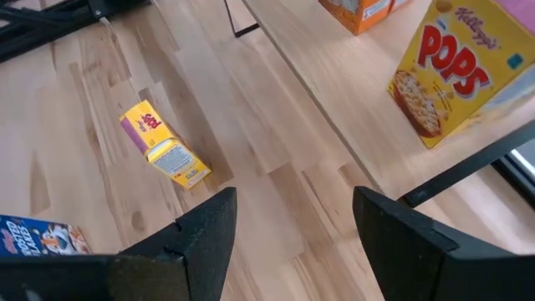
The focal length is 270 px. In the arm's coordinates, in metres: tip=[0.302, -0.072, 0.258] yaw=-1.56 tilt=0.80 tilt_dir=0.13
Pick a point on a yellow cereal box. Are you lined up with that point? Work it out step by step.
Yellow cereal box: pixel (463, 79)
Spot straight below the gripper: (305, 252)
Error right in the image: about 0.109 m
Error up in the image: about 0.088 m
Image right, in the arm's axes = (cos(yaw), sin(yaw)) = (cos(-1.56), sin(-1.56)) = (0.011, -1.000)
Image up, in the arm's axes = (-sin(yaw), cos(yaw)) = (1.000, 0.011)
Move = error right * image right + error up * image up = 0.109 * (0.011, -1.000) + 0.088 * (1.000, 0.011) = (0.089, -0.108) m
Target = tip + move = (0.302, -0.072) + (0.089, -0.108) = (0.391, -0.180) m
Distance to move = sqrt(0.089^2 + (-0.108)^2) = 0.140 m
Lined up (within 0.02 m)? 0.140 >= 0.02, so no
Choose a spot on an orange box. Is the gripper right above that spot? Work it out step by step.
Orange box: pixel (357, 12)
Spot straight below the gripper: (305, 252)
Error right in the image: about 0.063 m
Error up in the image: about 0.208 m
Image right, in the arm's axes = (cos(yaw), sin(yaw)) = (cos(-1.56), sin(-1.56)) = (0.011, -1.000)
Image up, in the arm's axes = (-sin(yaw), cos(yaw)) = (1.000, 0.011)
Move = error right * image right + error up * image up = 0.063 * (0.011, -1.000) + 0.208 * (1.000, 0.011) = (0.209, -0.061) m
Target = tip + move = (0.302, -0.072) + (0.209, -0.061) = (0.511, -0.133) m
Distance to move = sqrt(0.209^2 + (-0.061)^2) = 0.218 m
Lined up (within 0.02 m)? 0.218 >= 0.02, so no
